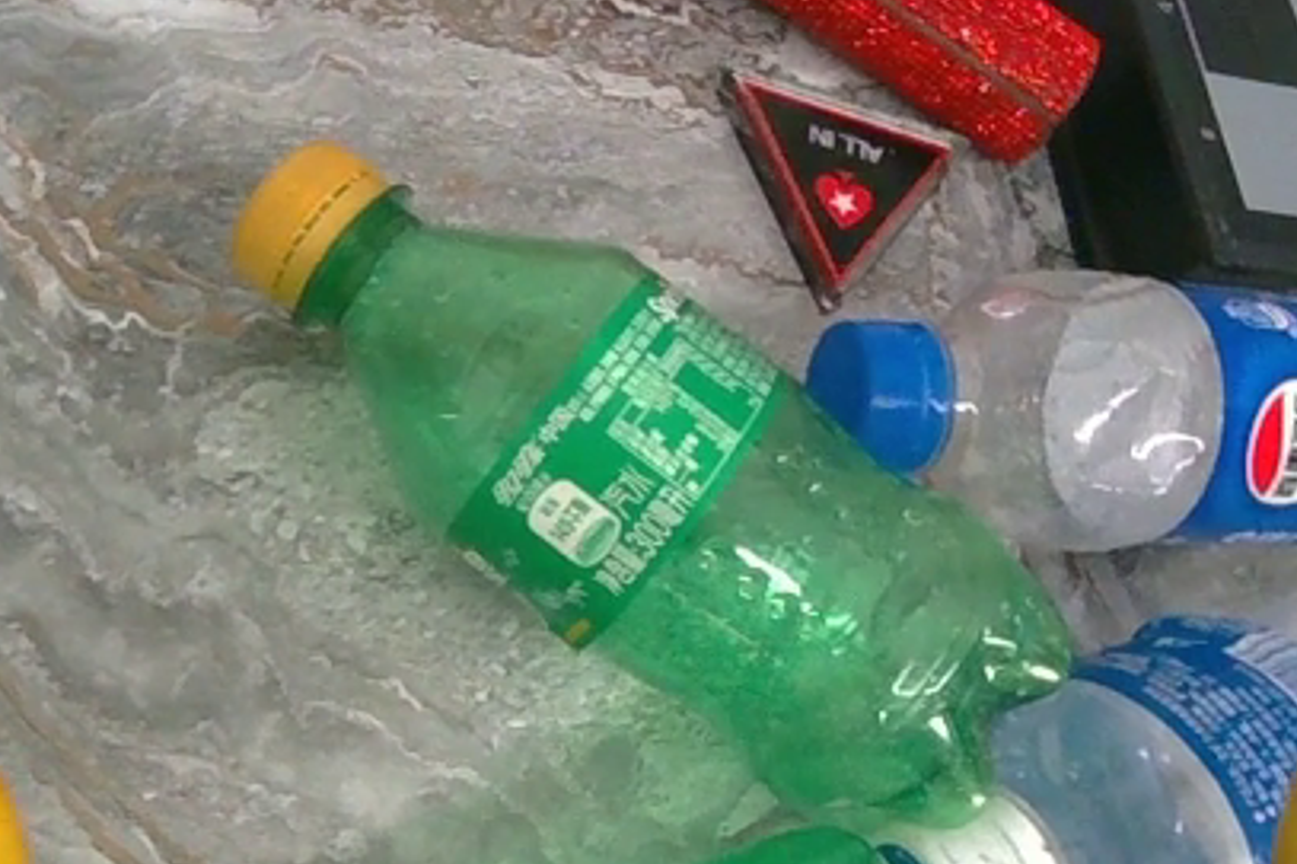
- Of the blue-capped bottle @ (x=1101, y=409) and the green bottle @ (x=597, y=441), how many sit further right in the photo than the green bottle @ (x=597, y=441): none or one?
= one
- If the green bottle @ (x=597, y=441) and the blue-capped bottle @ (x=1101, y=409) were both pushed rightward across the camera's view, which of the blue-capped bottle @ (x=1101, y=409) or the green bottle @ (x=597, y=441) would be in the lead?
= the blue-capped bottle
